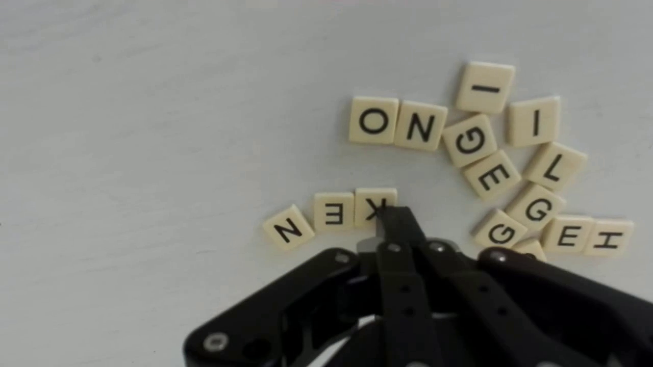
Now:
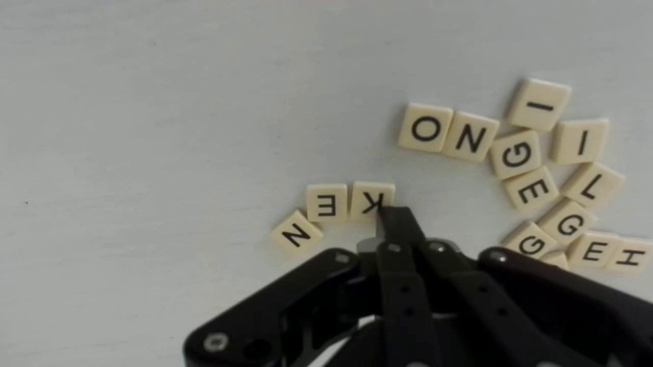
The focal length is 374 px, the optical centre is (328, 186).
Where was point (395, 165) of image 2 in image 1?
[350, 161]
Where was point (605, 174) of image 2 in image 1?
[566, 153]
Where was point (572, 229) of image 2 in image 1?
[541, 214]
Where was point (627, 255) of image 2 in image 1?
[604, 237]
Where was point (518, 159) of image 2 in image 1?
[472, 145]
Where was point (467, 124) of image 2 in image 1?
[415, 113]
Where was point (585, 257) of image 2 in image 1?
[560, 242]
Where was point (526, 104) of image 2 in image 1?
[471, 87]
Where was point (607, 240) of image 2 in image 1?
[580, 223]
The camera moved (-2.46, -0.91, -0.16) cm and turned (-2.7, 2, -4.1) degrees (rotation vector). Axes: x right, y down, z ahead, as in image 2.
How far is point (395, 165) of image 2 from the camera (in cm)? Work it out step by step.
In image 1: (350, 161)
Lens distortion: small
With the camera's turn undone = (350, 161) rotated by (2.7, -2, 4.1) degrees = (339, 144)
Disparity in x = 339 - 395 = -56 px
Pixels from centre = 339 - 328 = 11 px
Depth = (focal length * move right - pixels from centre * move ahead) / disparity = (374 * (-2.46) - 11 * (-0.16)) / (-56) = (-920.04 - (-1.76)) / (-56) = -918.28 / (-56) = 16.4 cm
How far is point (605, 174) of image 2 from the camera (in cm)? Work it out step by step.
In image 1: (566, 153)
Lens distortion: small
With the camera's turn undone = (566, 153) rotated by (2.7, -2, 4.1) degrees = (551, 152)
Disparity in x = 551 - 605 = -54 px
Pixels from centre = 551 - 328 = 223 px
Depth = (focal length * move right - pixels from centre * move ahead) / disparity = (374 * (-2.46) - 223 * (-0.16)) / (-54) = (-920.04 - (-35.68)) / (-54) = -884.36 / (-54) = 16.4 cm
